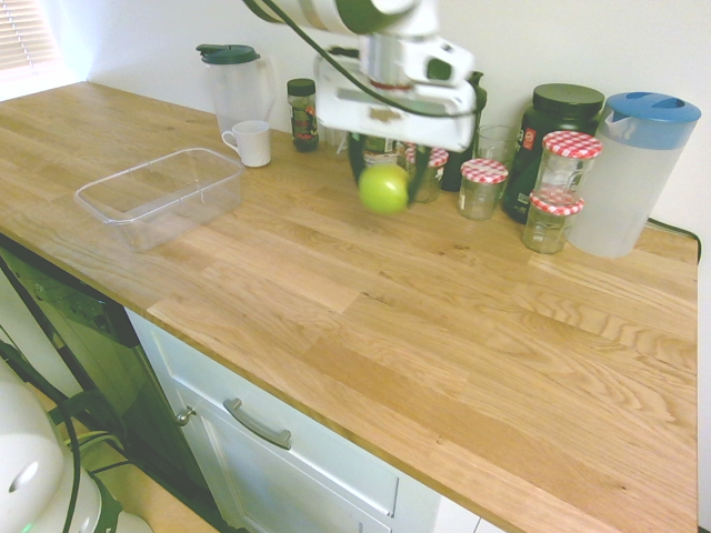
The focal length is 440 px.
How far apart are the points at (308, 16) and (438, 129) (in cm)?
19.7
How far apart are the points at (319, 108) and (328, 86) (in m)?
0.033
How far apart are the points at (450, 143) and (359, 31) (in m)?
0.183
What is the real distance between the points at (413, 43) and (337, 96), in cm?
12.4
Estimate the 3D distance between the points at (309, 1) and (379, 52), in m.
0.106
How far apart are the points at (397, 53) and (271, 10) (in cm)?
13.7
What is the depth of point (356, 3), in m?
0.378
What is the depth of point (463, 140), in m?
0.524
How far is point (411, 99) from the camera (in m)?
0.522
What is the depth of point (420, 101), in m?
0.519
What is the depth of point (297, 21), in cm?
43.8
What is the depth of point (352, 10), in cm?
38.2
